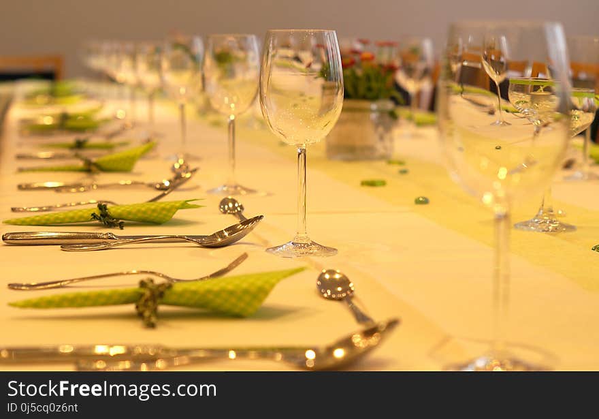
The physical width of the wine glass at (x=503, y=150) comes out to 68 mm.
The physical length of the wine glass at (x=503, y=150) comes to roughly 197 mm.
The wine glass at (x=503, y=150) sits 768 mm from the camera.
